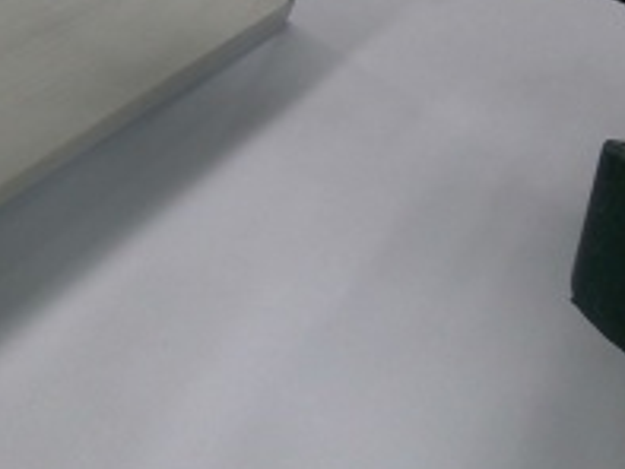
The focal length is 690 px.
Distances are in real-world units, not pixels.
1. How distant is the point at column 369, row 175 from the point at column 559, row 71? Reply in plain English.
Measured in 3D, the distance from the point at column 559, row 71 to the point at column 369, row 175 is 17.7 cm.
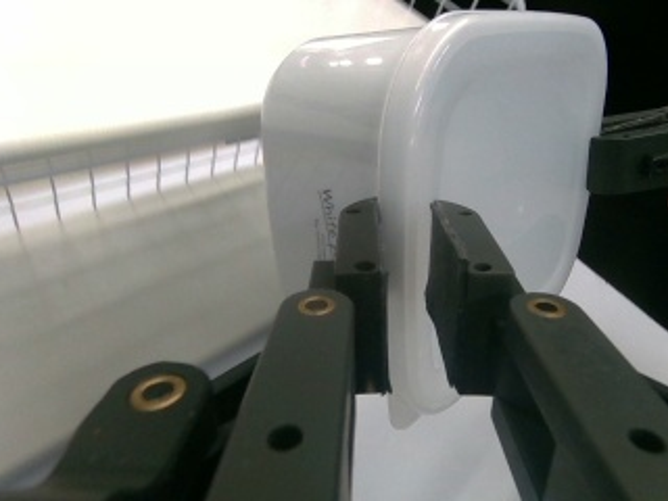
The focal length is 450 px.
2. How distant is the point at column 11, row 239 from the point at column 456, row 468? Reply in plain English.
Measured in 3D, the distance from the point at column 456, row 468 to the point at column 11, row 239 is 35.3 cm.
